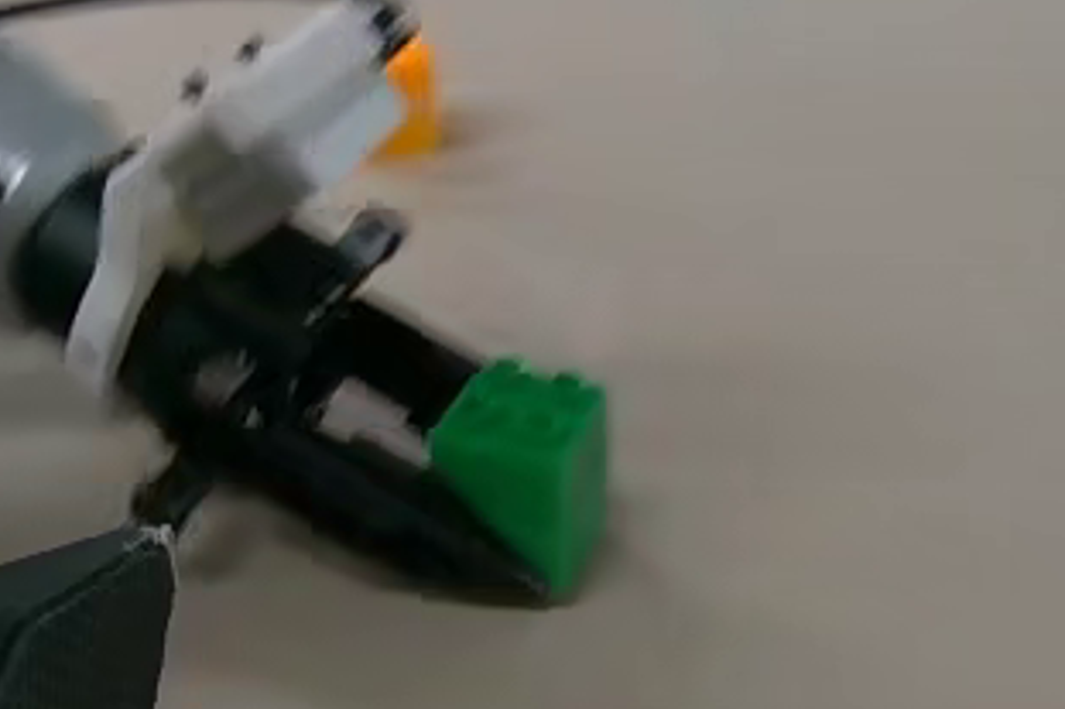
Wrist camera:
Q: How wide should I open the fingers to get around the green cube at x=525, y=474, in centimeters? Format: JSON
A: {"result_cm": 4.6}
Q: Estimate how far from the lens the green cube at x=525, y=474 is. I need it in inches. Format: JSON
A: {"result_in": 11.7}
